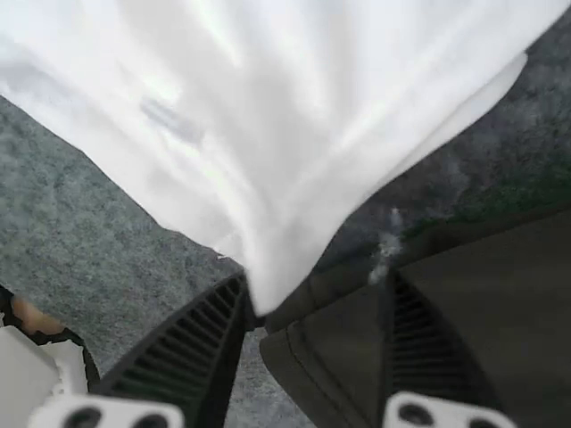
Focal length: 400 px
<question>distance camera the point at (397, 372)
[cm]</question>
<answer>8.6 cm.</answer>
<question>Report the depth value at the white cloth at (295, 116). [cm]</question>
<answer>13.9 cm.</answer>
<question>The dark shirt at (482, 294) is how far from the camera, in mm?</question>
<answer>137 mm.</answer>
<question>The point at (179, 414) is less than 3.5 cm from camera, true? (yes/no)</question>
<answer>No.</answer>
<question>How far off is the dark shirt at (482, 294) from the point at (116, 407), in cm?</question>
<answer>11.6 cm.</answer>
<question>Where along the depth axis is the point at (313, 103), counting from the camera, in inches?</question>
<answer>5.4 in.</answer>
